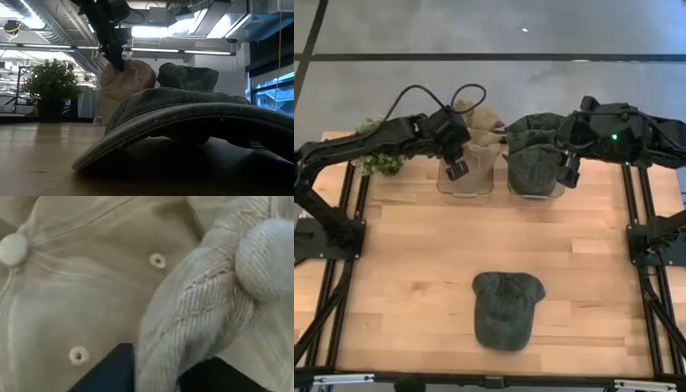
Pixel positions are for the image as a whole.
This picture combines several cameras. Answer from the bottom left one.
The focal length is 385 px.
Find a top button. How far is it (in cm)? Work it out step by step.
Position in the image: (275, 255)
Endpoints: (267, 220), (283, 298)
Apparent size = √((283 - 267)² + (298 - 220)²) = 80 px
Physical size ≈ 1.9 cm
Distance from the camera = focal length · physical size / apparent size = 385 · 1.9 / 80 = 9.1 cm
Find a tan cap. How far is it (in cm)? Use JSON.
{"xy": [47, 280], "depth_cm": 18.2}
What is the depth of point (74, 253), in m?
0.191
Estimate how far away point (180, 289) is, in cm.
9.3
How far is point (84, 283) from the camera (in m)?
0.180
